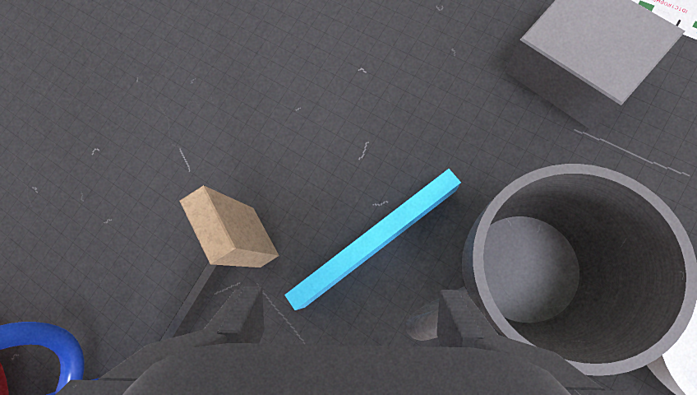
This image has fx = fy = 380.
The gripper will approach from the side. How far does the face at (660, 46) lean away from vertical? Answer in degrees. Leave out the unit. 90
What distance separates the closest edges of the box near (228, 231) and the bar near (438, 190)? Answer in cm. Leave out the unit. 2.3
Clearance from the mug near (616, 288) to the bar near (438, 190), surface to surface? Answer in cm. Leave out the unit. 1.9
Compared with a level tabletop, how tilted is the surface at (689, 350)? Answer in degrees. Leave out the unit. 0
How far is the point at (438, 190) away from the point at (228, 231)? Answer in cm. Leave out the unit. 10.3
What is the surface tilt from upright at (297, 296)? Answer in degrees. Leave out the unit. 90
